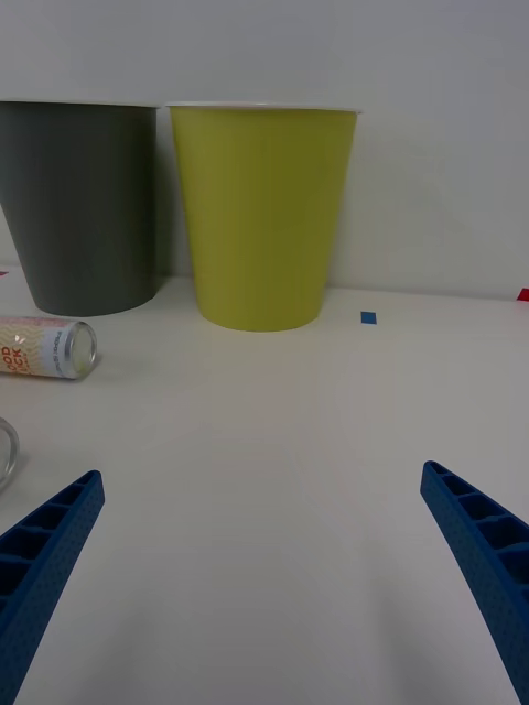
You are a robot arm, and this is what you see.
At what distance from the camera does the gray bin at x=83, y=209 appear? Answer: About 457 millimetres
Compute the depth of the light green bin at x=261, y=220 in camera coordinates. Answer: About 432 millimetres
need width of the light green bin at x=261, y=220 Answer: About 169 millimetres
